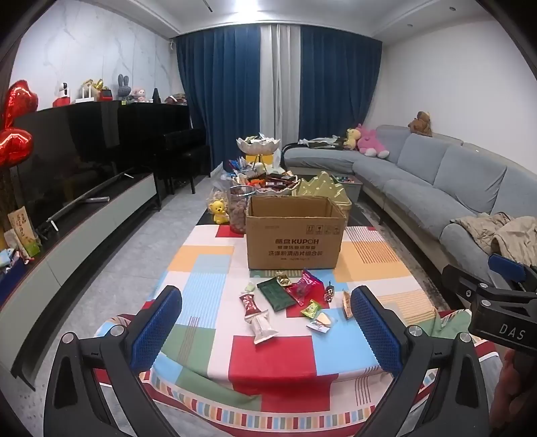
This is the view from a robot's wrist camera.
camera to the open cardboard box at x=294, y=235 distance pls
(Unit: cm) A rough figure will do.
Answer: Roughly 47 cm from the viewpoint.
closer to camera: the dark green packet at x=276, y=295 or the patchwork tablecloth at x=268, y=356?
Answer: Pretty sure it's the patchwork tablecloth.
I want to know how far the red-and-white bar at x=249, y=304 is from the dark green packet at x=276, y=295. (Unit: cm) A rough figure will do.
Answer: Just about 7 cm.
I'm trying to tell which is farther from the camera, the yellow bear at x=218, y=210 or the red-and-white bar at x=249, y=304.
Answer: The yellow bear lies farther out.
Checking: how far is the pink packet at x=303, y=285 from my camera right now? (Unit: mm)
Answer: I'd say 438 mm.
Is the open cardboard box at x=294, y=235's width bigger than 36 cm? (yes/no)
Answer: No
